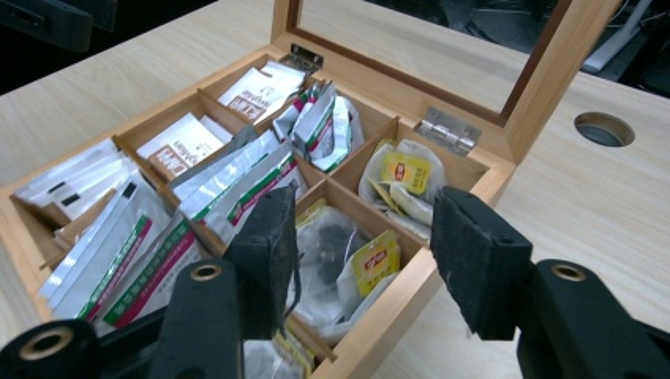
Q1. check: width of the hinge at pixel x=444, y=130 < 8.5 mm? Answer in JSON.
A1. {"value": false}

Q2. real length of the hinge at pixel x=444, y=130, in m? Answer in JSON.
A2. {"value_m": 0.037}

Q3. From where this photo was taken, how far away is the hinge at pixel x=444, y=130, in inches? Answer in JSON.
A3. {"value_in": 8.8}

